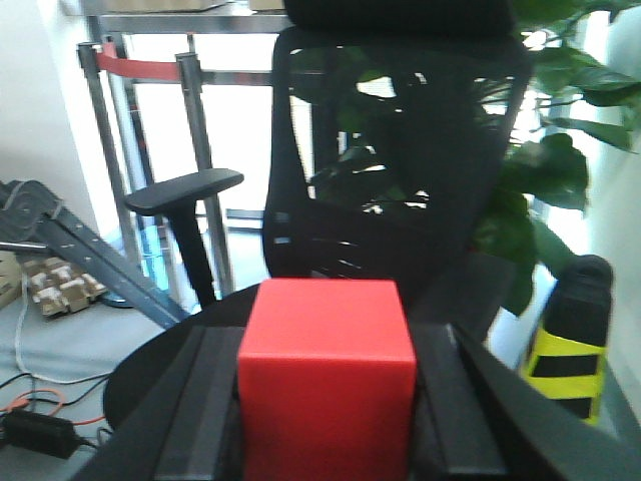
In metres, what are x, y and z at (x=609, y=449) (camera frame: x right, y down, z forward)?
(0.037, 0.029, 0.064)

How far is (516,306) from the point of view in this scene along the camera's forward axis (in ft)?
3.89

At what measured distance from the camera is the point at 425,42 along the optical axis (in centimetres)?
77.8

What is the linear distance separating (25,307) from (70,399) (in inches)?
24.04

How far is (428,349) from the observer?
3.54 inches

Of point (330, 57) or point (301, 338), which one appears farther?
point (330, 57)

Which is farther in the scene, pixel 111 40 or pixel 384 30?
pixel 111 40

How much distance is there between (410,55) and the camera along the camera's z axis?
79.3cm

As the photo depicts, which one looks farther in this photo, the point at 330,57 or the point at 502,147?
the point at 330,57

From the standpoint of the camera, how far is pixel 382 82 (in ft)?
2.76

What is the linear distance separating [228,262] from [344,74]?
0.81 m

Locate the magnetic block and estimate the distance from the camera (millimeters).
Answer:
(327,377), 82 millimeters

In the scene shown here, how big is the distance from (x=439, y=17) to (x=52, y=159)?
1479 mm

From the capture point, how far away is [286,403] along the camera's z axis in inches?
3.32

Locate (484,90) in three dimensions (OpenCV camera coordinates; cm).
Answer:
(24.1, -19.6, 74.1)

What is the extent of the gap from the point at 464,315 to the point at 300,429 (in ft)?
1.56

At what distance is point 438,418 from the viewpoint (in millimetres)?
76

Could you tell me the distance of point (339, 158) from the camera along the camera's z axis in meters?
0.92

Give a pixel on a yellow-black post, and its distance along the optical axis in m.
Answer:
(565, 352), 0.849 m
